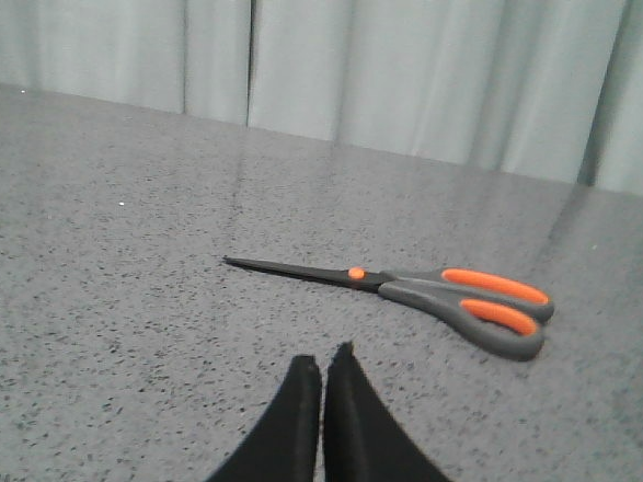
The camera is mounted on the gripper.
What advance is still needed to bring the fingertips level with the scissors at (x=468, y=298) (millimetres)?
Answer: ~190 millimetres
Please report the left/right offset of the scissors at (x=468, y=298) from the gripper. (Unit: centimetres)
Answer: 8.7 centimetres to the right
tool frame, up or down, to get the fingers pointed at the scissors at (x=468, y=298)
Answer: down
